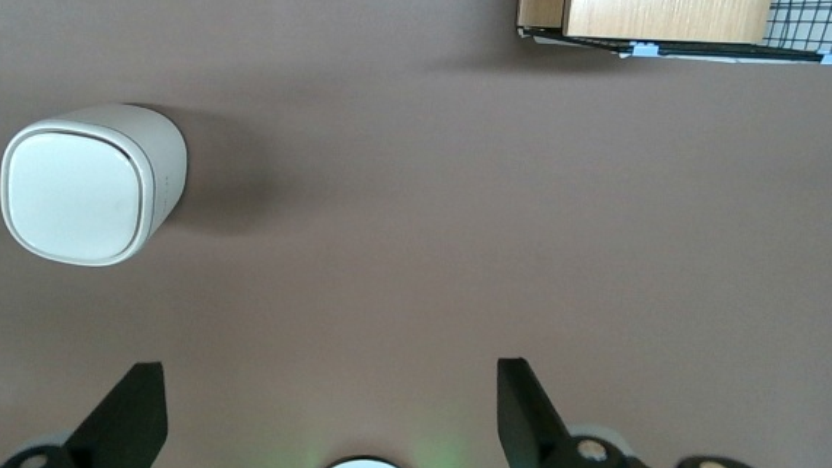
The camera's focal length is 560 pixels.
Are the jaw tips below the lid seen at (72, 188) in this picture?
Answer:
Yes.
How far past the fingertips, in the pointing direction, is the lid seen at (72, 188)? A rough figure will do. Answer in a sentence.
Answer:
The gripper's remaining advance to be level with the lid seen at (72, 188) is 0.33 m.
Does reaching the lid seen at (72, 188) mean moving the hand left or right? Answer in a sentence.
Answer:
In this image, the lid seen at (72, 188) sits on the gripper's left.
